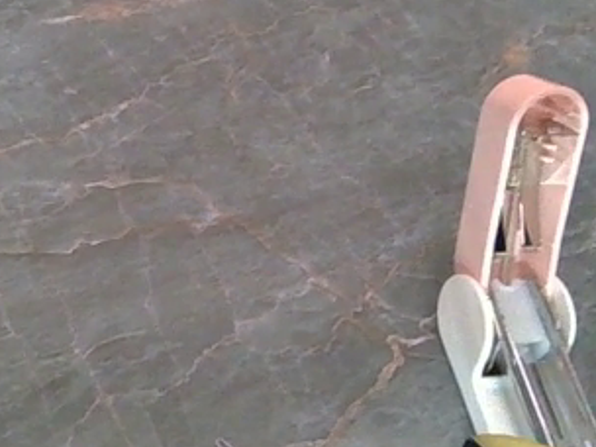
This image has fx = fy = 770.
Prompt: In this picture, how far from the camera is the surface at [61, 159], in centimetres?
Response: ~23.8 cm.

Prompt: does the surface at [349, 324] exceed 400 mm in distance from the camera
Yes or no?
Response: No.

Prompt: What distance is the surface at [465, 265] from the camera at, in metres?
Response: ~0.223 m.

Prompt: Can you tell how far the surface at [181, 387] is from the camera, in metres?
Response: ~0.204 m.

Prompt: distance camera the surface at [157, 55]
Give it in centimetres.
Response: ~27.7 cm.

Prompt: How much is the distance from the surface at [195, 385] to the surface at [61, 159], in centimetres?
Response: ~8.6 cm.

